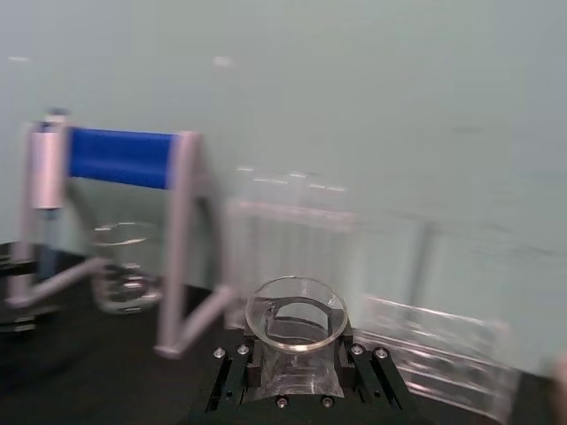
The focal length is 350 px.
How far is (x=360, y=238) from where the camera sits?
1.504 feet

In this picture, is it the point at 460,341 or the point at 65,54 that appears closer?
the point at 460,341

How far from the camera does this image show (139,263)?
561mm

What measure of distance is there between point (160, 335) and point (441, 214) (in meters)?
0.396

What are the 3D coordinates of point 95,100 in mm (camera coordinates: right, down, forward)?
(-305, -184, 566)

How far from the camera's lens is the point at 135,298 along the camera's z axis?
0.525 metres

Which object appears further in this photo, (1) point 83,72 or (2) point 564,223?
(1) point 83,72

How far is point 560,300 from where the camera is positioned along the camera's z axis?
1.267ft

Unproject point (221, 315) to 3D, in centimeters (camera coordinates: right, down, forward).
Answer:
(-9.0, 15.3, 51.8)

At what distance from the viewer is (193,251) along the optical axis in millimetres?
581

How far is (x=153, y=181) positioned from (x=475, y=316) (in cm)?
43.3

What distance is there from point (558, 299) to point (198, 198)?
44.0 centimetres

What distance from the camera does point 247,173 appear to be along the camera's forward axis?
0.434 metres

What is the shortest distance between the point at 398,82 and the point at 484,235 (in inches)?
7.87

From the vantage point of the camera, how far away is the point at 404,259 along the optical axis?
44.3cm

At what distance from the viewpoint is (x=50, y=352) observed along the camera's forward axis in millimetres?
436

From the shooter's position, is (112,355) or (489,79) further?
(112,355)

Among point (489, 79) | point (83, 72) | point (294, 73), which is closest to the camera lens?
point (489, 79)

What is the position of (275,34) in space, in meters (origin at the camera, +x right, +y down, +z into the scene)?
(-0.007, -0.217, 0.422)

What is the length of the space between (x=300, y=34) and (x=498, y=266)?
35.8 cm

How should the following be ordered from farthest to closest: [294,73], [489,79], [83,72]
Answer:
[83,72] → [294,73] → [489,79]

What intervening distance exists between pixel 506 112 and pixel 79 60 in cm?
60.7

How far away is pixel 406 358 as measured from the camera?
428mm
